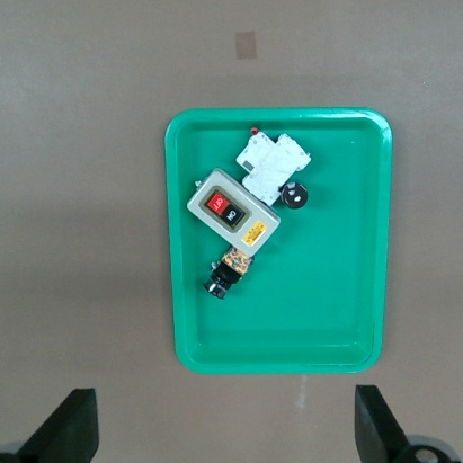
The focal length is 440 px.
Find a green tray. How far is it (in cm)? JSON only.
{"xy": [305, 310], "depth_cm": 57.7}
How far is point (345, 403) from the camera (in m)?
0.61
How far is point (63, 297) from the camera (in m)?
0.58
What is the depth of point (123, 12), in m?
0.51
